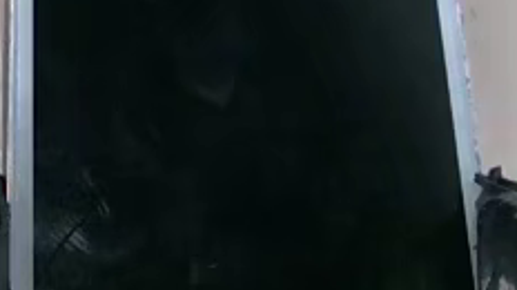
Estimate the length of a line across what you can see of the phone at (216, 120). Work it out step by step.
Actual span ≈ 5.4 cm
Endpoints: (7, 120), (469, 120)
Span in pixels = 469 − 7 = 462 px
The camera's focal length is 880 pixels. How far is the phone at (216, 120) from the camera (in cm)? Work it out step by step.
Distance from the camera = focal length × actual span / span in pixels = 880 × 5.4 / 462 = 10.3 cm
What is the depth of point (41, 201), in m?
0.098
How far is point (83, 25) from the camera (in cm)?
10.3
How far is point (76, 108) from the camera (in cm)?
10.0
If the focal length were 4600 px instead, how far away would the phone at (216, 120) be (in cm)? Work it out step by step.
Distance from the camera = focal length × actual span / span in pixels = 4600 × 5.4 / 462 = 53.8 cm
